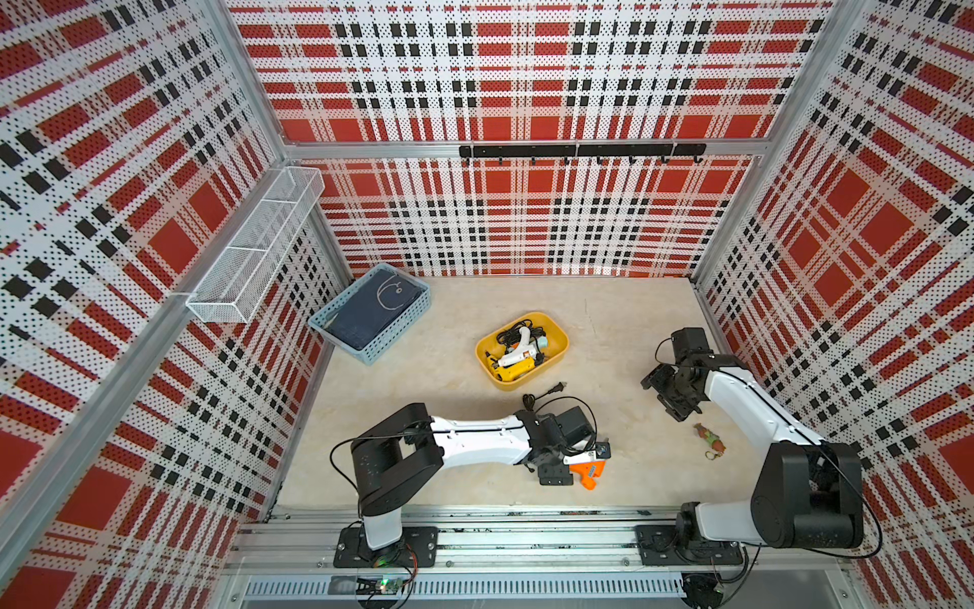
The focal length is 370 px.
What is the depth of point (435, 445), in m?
0.475
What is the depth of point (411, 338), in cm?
108.6
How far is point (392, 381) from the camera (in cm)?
100.1
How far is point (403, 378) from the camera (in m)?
1.009
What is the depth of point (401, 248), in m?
1.203
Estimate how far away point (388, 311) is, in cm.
105.7
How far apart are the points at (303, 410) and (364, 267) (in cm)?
49.1
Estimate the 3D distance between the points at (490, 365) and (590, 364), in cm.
27.8
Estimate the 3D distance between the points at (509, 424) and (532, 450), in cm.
5.4
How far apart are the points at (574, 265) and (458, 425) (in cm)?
87.5
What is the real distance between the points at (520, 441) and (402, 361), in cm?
57.5
